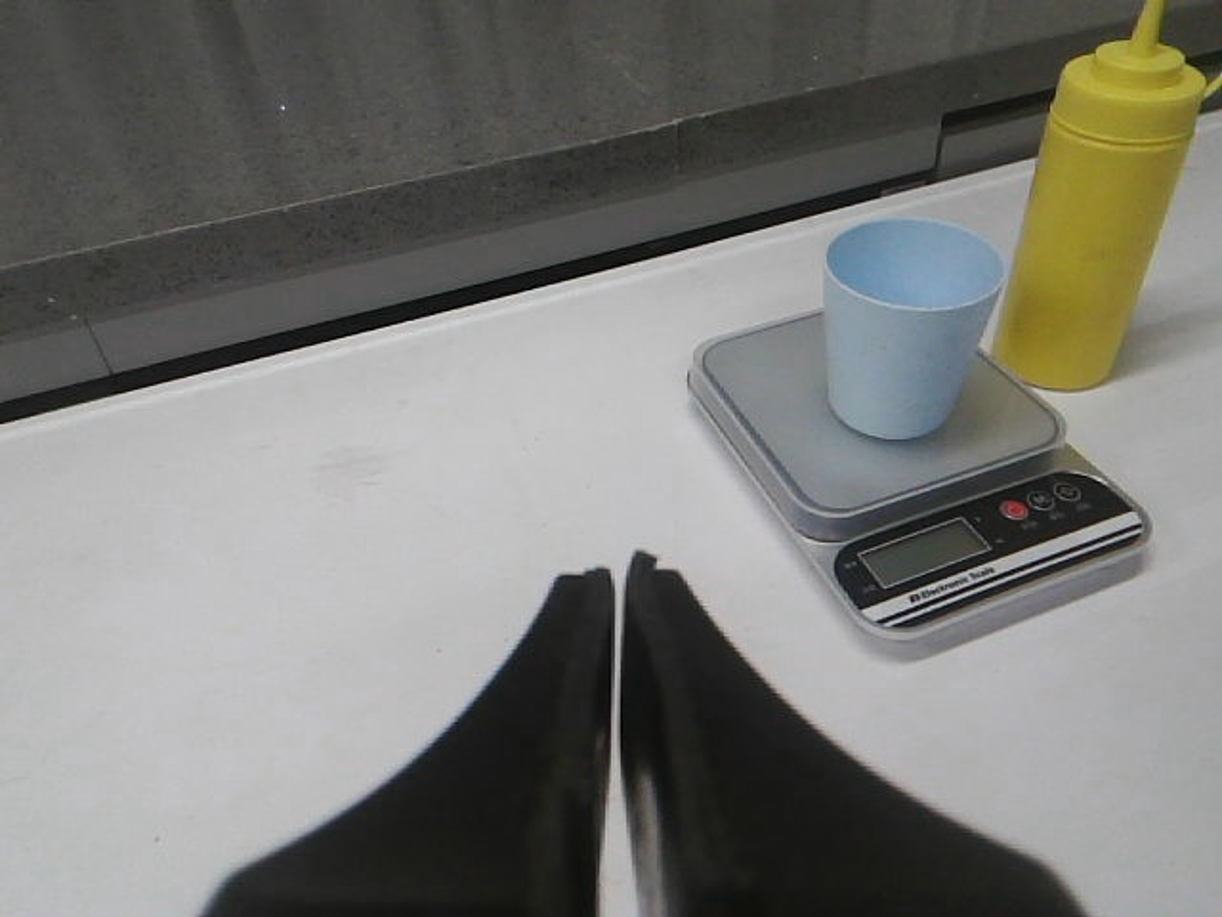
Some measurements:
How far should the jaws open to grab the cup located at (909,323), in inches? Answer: 2.6
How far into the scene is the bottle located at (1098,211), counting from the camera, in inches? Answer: 17.4
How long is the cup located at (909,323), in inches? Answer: 4.0
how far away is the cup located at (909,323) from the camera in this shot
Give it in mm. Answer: 387
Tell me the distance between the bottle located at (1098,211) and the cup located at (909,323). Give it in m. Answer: 0.131
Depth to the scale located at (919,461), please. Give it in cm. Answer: 43.5
